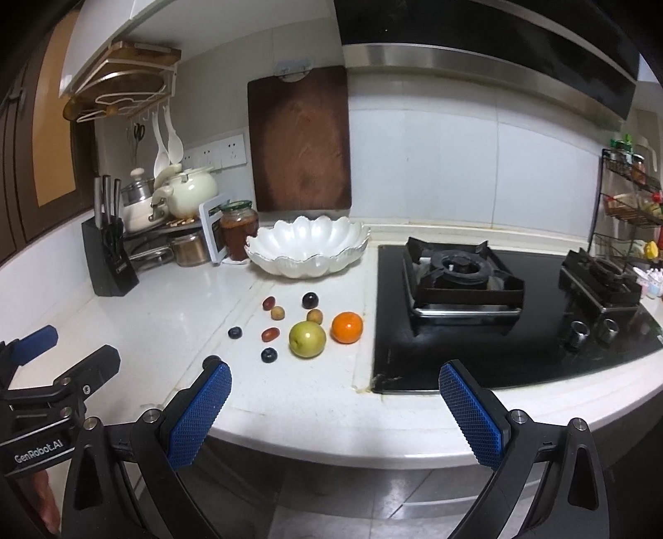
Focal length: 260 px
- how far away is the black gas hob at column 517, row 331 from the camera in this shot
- The black gas hob at column 517, row 331 sits about 325 mm away.
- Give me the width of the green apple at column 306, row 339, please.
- Maybe 50 mm.
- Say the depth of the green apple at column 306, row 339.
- The green apple at column 306, row 339 sits about 314 mm away.
